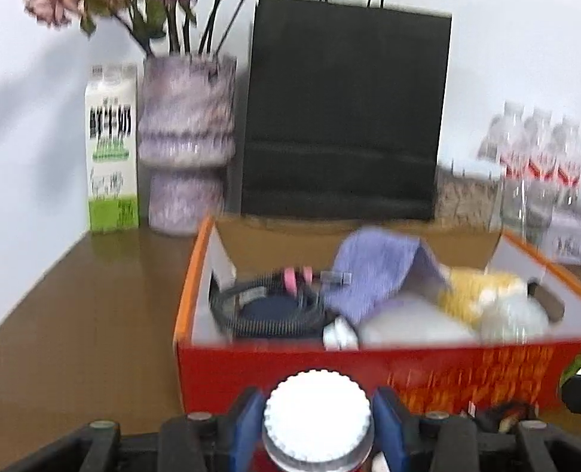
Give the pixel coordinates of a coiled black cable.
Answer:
[265, 306]

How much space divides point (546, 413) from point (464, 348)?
0.115m

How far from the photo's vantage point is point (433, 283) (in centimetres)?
36.3

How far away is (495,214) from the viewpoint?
61.2cm

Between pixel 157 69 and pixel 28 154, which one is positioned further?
pixel 28 154

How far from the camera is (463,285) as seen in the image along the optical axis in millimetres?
358

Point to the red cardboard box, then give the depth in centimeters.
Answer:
[384, 365], 24.1 centimeters

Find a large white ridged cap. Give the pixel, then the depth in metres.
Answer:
(317, 422), 0.135 metres

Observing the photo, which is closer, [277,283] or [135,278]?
[277,283]

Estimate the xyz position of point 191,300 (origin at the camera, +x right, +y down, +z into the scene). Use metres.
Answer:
(-0.063, 0.040, 0.275)

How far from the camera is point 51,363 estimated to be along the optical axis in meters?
0.312

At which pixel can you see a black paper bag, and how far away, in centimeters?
(345, 120), 56.2 centimeters

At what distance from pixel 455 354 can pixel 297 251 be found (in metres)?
0.240

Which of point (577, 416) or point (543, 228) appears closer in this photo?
point (577, 416)

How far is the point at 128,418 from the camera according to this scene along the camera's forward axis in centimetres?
26.5

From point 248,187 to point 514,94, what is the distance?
1.530 feet

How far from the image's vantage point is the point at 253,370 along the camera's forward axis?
235 mm

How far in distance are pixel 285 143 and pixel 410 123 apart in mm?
164

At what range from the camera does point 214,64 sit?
20.70 inches

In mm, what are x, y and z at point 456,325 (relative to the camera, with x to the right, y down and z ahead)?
(126, 66, 317)

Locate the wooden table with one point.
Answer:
(85, 318)

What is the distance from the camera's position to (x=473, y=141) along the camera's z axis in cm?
68.4

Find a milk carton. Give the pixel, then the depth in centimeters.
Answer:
[112,156], 57.6 centimeters
